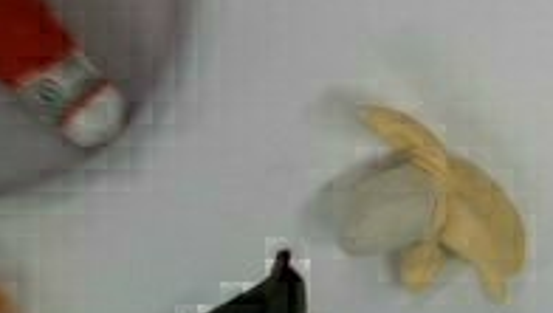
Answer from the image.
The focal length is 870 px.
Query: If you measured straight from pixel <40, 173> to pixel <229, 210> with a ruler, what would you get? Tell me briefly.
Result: Straight line: 11cm.
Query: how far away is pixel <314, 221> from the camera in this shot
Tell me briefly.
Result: 49cm or so.
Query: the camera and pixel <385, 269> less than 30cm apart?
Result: no
